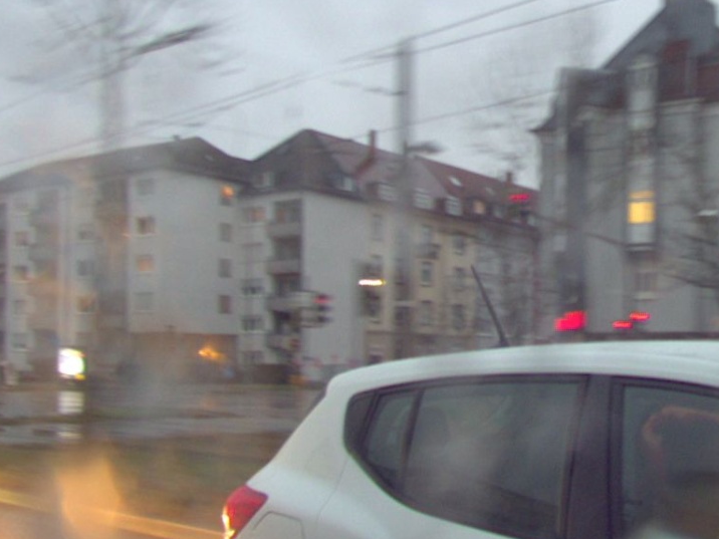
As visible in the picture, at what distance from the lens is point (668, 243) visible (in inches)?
1822

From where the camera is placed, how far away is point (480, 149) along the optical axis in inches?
805

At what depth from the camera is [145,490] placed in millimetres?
10358

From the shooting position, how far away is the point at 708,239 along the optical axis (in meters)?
41.0

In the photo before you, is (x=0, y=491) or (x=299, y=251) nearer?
(x=0, y=491)

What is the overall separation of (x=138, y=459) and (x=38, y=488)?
3990 millimetres

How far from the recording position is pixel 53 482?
36.8 ft

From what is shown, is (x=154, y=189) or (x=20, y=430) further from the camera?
(x=154, y=189)

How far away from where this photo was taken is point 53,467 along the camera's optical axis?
13.9 metres

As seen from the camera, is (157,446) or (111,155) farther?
(157,446)

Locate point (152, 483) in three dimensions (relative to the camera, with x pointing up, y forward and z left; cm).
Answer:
(-237, 1171, 228)

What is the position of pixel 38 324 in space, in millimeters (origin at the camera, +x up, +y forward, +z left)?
(-4261, 81470, 24002)

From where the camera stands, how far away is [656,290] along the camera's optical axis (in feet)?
153

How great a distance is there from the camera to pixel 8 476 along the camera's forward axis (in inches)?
482

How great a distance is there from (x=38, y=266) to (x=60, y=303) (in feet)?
12.8

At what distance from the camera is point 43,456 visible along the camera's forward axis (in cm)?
1603

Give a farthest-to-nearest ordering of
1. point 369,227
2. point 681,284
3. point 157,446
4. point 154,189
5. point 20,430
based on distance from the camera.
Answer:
point 369,227 > point 154,189 > point 681,284 > point 20,430 > point 157,446

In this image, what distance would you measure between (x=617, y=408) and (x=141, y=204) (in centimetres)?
7479

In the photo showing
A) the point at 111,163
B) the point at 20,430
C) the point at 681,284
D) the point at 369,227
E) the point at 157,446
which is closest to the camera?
the point at 111,163

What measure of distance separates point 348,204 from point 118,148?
6571cm

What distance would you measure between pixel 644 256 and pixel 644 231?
48.2 inches

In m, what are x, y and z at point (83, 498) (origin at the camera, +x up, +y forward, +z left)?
(-2.13, 9.92, 2.56)

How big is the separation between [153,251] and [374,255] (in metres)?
16.6
